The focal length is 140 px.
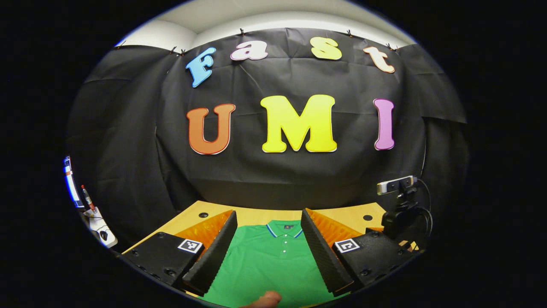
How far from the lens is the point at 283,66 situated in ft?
1.901

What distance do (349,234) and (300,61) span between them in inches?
32.67

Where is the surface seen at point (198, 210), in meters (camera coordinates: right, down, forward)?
(-0.421, 0.338, 0.642)

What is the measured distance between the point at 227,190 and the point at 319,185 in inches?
18.97

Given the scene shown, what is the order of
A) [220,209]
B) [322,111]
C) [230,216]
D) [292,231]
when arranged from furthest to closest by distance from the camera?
[220,209] > [322,111] > [292,231] > [230,216]

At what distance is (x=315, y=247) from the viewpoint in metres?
0.089

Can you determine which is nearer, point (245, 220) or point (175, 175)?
point (245, 220)

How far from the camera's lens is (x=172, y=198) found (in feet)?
2.389

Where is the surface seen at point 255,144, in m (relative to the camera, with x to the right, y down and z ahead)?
(-0.078, -0.069, 0.642)

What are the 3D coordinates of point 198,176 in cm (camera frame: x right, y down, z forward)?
(-42.3, 12.0, 70.3)

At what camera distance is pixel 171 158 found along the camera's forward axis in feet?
2.272

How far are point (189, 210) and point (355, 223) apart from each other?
86.1cm

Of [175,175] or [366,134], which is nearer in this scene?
[366,134]

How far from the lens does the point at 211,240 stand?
0.267ft

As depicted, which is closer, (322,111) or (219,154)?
(322,111)

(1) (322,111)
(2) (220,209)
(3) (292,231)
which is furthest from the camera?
(2) (220,209)

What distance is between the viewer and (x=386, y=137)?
1.634 ft

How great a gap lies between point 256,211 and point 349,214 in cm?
48.1

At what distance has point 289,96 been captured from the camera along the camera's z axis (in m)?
0.591

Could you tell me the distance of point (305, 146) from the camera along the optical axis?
1.980 ft

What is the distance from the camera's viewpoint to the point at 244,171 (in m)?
0.666

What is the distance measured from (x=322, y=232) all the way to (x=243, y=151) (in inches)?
23.53

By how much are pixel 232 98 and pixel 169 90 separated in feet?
1.715
